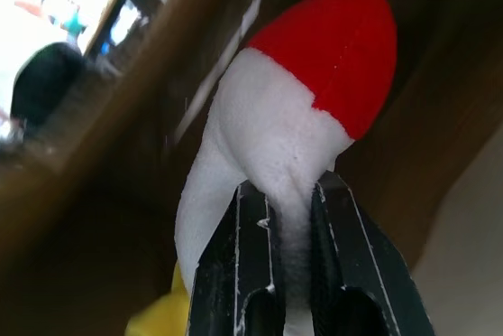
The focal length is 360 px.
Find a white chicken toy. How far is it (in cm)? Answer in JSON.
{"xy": [262, 152], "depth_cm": 7.7}
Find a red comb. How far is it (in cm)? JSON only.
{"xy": [339, 56], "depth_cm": 7.9}
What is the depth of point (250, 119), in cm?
8.0
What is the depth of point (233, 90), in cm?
8.7
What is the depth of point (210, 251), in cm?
6.8
